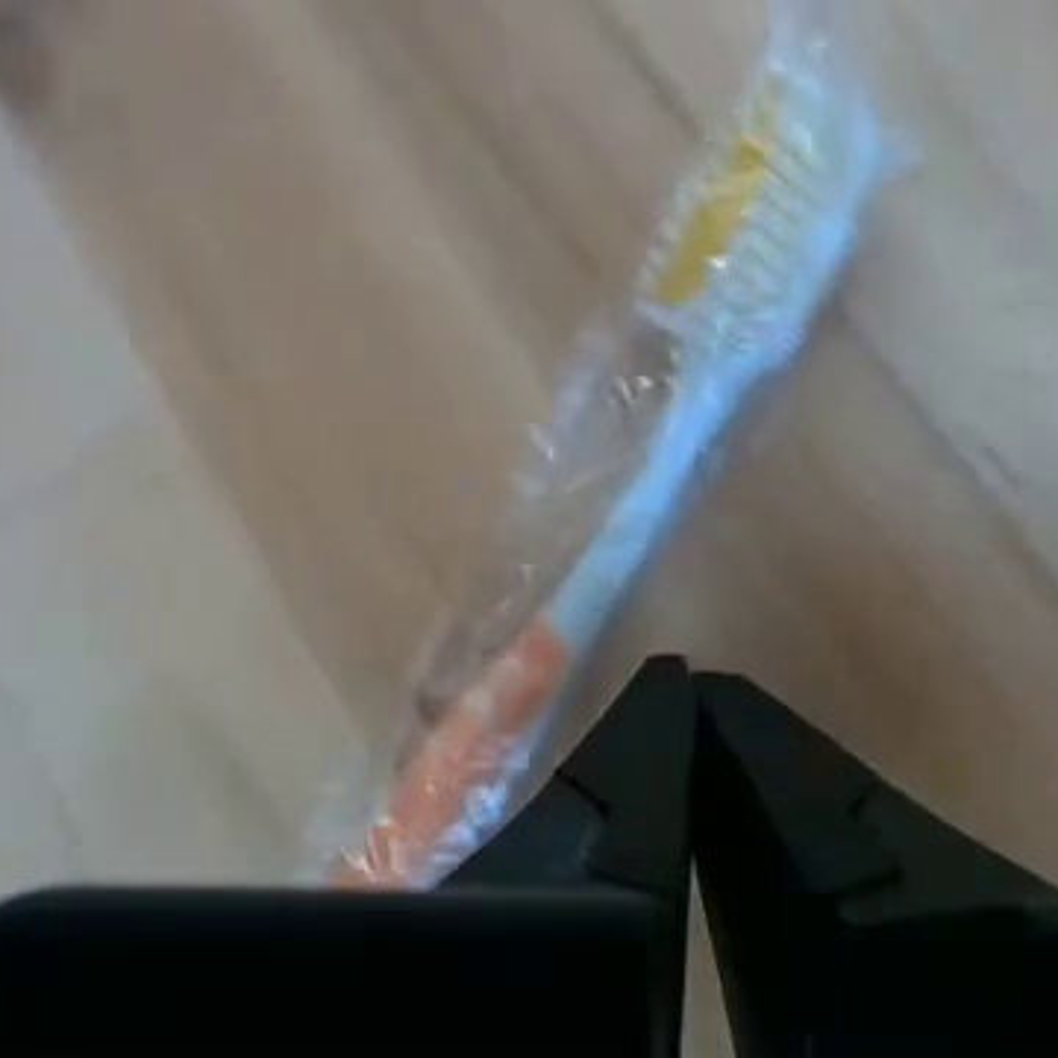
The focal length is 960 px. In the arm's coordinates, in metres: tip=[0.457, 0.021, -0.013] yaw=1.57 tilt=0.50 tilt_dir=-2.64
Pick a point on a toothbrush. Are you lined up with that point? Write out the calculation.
Toothbrush: at (615, 515)
Spot straight below the gripper: (691, 693)
Offset right in the image ≈ -0.008 m
Offset up in the image ≈ 0.020 m
Image right, in the arm's axes = (cos(yaw), sin(yaw)) = (cos(1.57), sin(1.57)) = (0.001, 1.000)
Image up, in the arm's axes = (-sin(yaw), cos(yaw)) = (-1.000, 0.001)
Move = offset right · image right + offset up · image up = -0.008 · (0.001, 1.000) + 0.020 · (-1.000, 0.001) = (-0.020, -0.008) m
New position = tip + move = (0.457, 0.021) + (-0.020, -0.008) = (0.437, 0.013) m
Distance to move = √((-0.020)² + (-0.008)²) = 0.022 m
Lined up (within 0.02 m)? 0.022 ≥ 0.02, so no
